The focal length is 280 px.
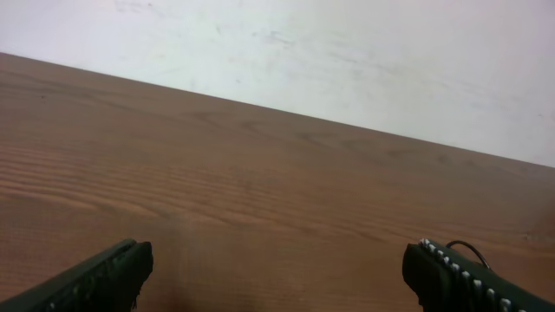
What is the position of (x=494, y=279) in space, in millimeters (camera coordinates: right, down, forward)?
(52, 30, 68)

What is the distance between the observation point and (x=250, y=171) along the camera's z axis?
40.6 centimetres

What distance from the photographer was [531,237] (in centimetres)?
45.6

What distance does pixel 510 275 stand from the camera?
369 millimetres

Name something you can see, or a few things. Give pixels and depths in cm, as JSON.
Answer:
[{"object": "pale wall", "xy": [348, 52], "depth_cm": 55.7}]

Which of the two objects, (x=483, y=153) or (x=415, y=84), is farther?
(x=483, y=153)

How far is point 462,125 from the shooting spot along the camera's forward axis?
0.67m

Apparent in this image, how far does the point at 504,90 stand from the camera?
633 mm

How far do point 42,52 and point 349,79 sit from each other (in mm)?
581

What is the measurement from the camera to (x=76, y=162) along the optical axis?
1.083ft

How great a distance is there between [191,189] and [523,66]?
73.3cm

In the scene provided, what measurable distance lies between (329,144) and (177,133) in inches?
10.77

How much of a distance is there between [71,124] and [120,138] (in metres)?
0.07

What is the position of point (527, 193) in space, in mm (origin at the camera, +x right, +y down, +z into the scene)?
(536, 81, 600)

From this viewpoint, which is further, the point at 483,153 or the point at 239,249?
the point at 483,153

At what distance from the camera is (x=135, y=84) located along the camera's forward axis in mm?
533

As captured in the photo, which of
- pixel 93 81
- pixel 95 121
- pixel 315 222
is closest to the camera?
pixel 315 222

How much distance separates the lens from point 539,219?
0.52m
